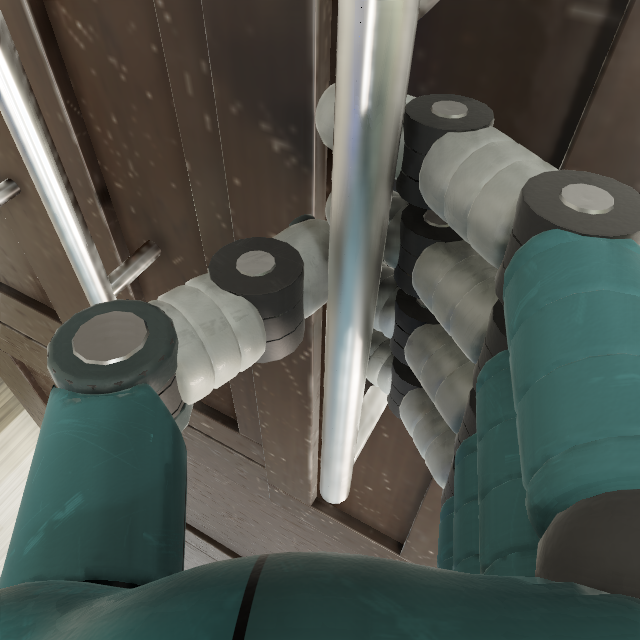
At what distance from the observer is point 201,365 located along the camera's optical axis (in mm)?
107

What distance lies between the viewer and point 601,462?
0.160ft

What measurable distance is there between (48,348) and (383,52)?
0.248 ft

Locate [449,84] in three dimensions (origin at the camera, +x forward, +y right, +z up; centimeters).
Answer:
(13.4, 3.1, 5.7)

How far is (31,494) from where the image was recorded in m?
0.081

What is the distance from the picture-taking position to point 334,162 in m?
0.102

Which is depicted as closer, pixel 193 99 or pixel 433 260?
pixel 433 260

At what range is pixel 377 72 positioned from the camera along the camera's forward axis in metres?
0.085

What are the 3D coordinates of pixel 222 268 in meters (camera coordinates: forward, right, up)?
(0.119, -0.021, 0.011)

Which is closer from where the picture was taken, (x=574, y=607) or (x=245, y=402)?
(x=574, y=607)

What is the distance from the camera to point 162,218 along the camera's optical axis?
0.274m

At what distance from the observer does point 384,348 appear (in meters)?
0.154

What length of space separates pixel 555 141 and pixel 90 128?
0.206 m

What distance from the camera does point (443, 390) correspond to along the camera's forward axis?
11.9cm

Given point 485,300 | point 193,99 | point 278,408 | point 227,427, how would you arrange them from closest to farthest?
point 485,300 < point 193,99 < point 278,408 < point 227,427

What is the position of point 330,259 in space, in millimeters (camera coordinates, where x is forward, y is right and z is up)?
(121, 2, 13)

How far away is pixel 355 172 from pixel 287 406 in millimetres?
197

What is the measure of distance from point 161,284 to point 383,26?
26.3 cm

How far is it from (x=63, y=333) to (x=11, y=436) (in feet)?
3.225

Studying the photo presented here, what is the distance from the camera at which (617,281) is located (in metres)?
0.064

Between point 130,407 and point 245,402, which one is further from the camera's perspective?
point 245,402

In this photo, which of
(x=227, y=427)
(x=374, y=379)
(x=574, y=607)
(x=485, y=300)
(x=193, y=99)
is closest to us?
(x=574, y=607)

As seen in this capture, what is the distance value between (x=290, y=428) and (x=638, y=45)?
9.28 inches
